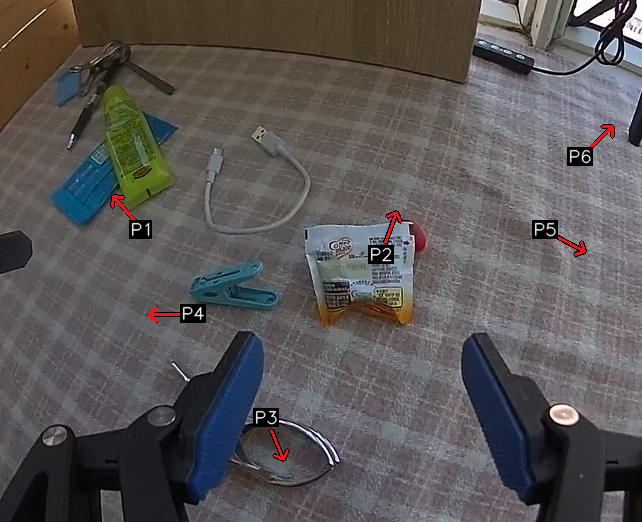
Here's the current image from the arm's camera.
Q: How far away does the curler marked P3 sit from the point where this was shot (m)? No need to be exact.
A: 0.19
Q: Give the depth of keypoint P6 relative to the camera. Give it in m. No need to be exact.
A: 0.27
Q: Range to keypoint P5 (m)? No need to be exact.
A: 0.22
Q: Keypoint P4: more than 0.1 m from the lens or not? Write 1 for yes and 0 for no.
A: 1
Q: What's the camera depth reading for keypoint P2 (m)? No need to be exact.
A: 0.25
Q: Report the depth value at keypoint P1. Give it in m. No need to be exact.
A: 0.29
